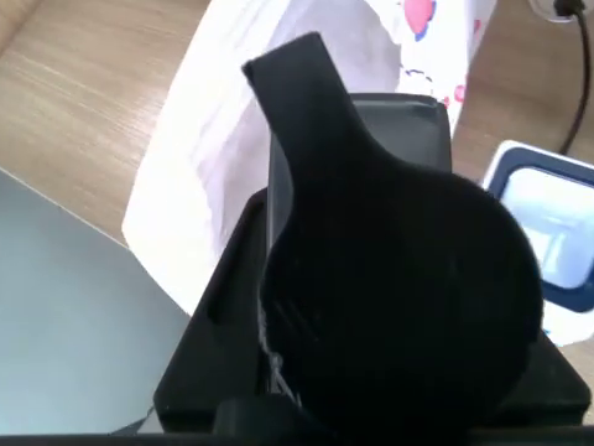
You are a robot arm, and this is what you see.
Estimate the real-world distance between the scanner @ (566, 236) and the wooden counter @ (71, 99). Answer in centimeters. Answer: Around 52.6cm.
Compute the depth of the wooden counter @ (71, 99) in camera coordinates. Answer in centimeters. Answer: The depth is 49.0cm.
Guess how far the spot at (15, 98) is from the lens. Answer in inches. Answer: Roughly 20.2in.
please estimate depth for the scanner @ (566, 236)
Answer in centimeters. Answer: 25.8cm from the camera.
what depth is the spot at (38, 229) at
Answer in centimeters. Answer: 136.1cm or so.
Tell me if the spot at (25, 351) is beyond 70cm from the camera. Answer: yes
